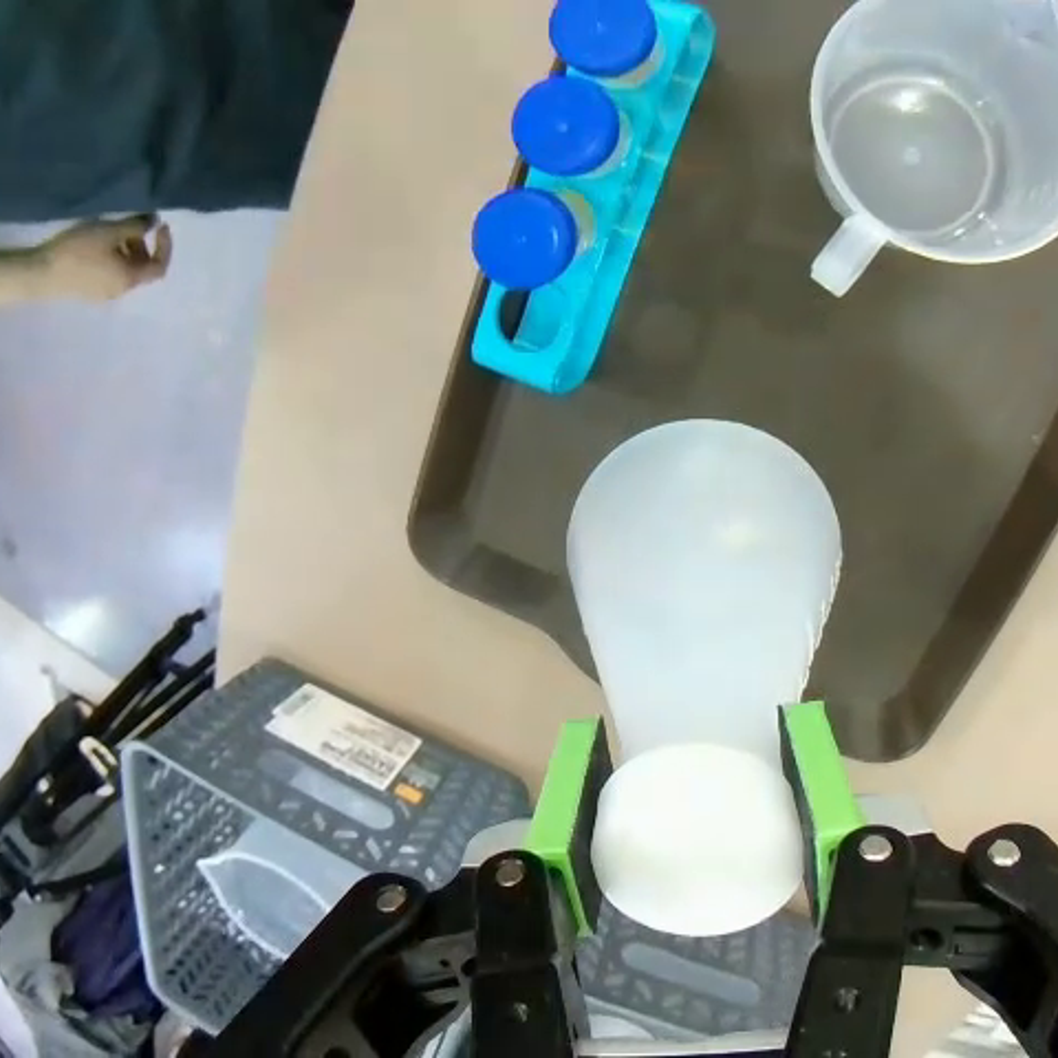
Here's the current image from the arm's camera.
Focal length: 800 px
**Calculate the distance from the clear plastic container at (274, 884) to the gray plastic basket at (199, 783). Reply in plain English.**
Approximately 5.0 inches.

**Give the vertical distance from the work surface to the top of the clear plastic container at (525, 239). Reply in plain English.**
Its top is 4.7 inches up.

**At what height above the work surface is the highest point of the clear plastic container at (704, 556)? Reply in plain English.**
Its top is 10.8 inches up.

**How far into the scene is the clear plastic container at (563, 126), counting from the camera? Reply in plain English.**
The clear plastic container at (563, 126) sits about 9.1 inches away.

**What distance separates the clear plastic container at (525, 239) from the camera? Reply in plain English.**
Depth: 9.7 inches.

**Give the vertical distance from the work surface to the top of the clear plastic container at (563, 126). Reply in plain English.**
It reaches 4.7 inches.

